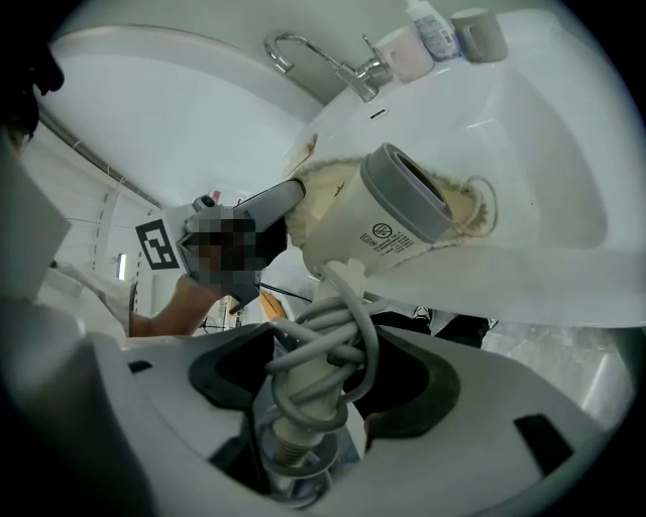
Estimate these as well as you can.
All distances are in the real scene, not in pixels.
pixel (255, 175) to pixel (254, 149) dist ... 266 millimeters
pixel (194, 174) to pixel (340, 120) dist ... 1213 millimeters
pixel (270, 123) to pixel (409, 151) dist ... 501 millimeters
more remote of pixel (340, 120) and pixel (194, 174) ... pixel (194, 174)
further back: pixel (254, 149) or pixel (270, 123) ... pixel (254, 149)
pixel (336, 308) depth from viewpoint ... 83 millimeters
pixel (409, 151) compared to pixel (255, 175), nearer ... pixel (409, 151)
